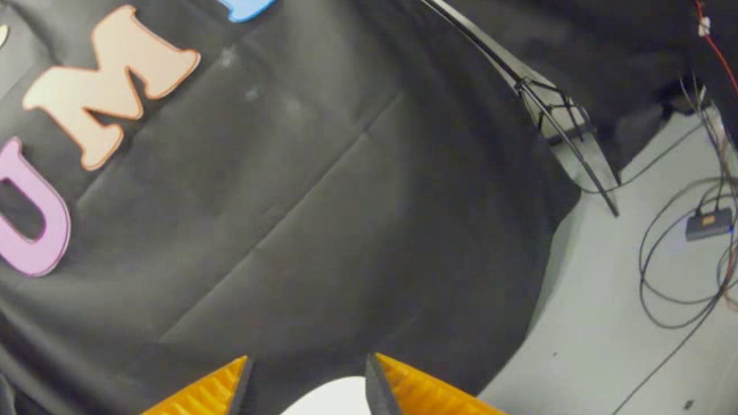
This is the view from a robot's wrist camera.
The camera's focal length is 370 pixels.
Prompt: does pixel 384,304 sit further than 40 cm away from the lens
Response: yes

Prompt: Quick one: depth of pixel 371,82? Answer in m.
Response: 0.656

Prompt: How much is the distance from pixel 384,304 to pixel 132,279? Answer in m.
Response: 0.487

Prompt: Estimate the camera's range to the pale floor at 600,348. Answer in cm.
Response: 48.5

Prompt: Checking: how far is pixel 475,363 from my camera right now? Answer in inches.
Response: 25.5

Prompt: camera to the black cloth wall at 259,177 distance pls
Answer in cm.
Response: 63.1

